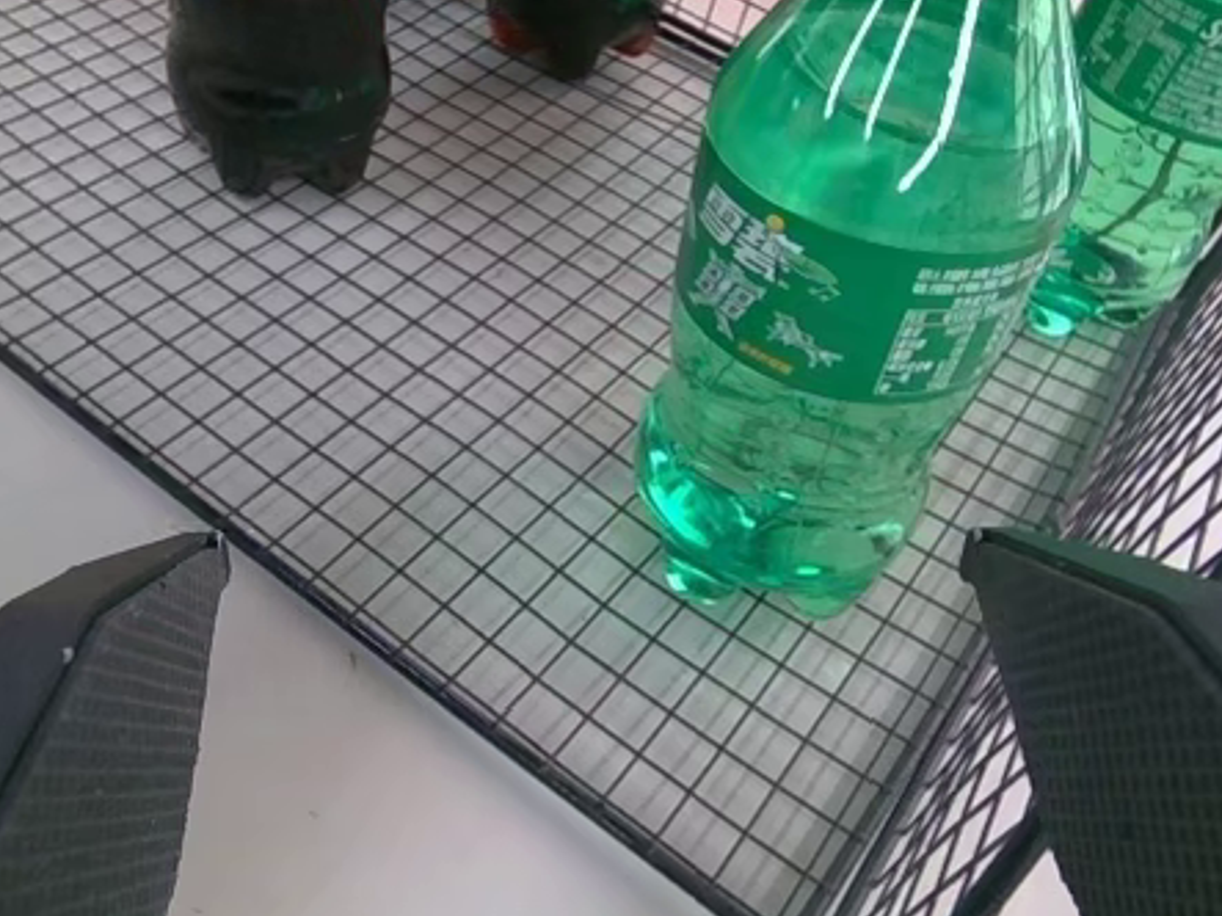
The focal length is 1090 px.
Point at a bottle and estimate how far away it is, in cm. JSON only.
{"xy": [889, 169], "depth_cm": 16.2}
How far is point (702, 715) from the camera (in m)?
0.23
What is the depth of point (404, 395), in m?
0.27
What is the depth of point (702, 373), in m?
0.21
